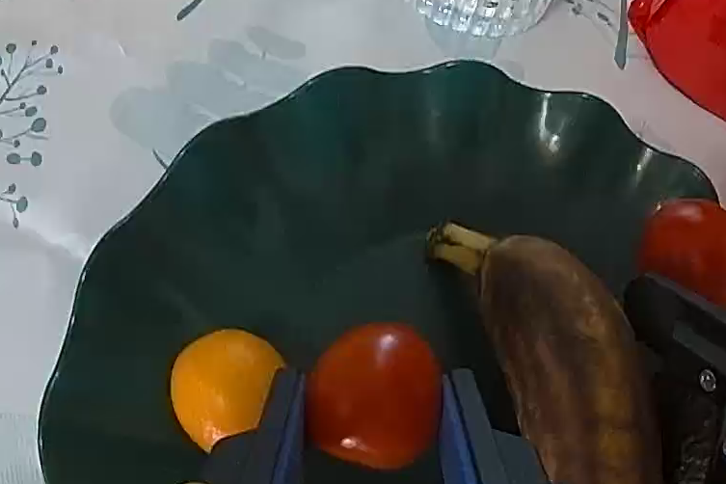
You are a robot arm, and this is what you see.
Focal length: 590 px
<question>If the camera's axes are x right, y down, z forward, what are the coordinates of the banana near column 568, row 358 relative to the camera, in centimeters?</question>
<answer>(4.7, 2.8, 13.0)</answer>
